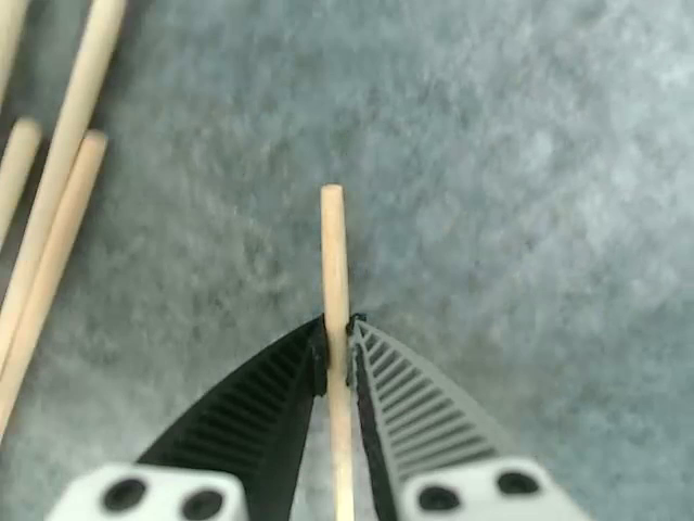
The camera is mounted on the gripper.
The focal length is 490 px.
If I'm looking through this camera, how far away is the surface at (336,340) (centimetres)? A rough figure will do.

13

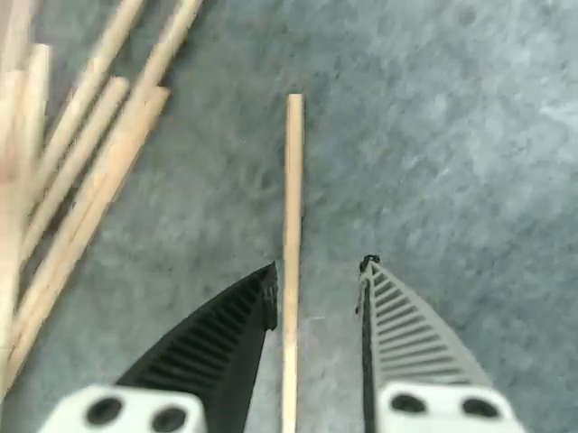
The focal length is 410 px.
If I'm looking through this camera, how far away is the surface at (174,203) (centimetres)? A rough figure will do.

16

